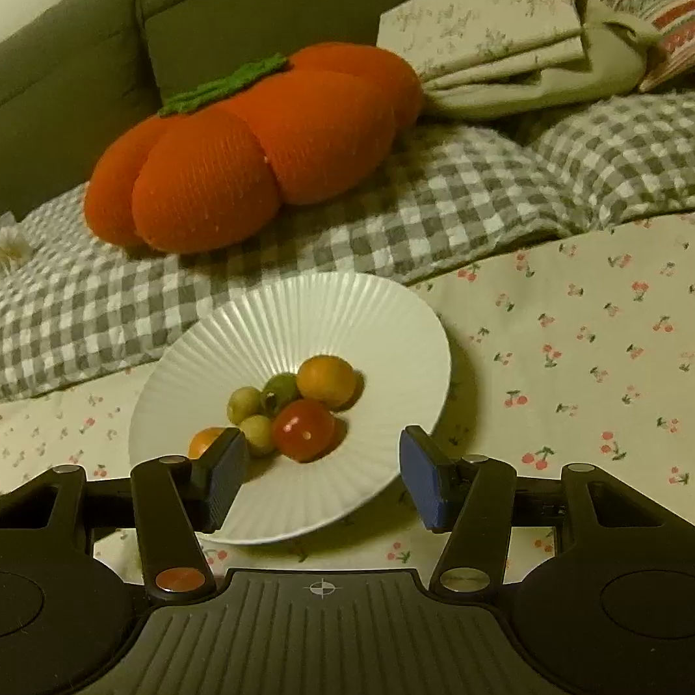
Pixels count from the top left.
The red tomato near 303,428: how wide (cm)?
3.7 centimetres

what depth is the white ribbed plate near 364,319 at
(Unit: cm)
32.7 centimetres

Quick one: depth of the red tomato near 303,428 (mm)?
268 millimetres

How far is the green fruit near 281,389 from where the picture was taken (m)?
0.298 metres

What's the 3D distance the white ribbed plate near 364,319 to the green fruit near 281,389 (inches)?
2.9 inches

